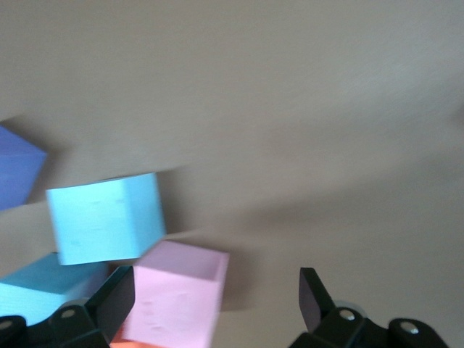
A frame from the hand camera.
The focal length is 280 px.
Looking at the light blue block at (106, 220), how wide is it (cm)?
Approx. 6.0 centimeters
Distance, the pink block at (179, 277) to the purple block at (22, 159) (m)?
Approx. 0.176 meters
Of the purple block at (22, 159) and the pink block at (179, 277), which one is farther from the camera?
The purple block
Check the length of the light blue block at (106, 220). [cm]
Approx. 8.7 centimeters
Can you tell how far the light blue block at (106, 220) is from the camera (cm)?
Approx. 20.7 centimeters
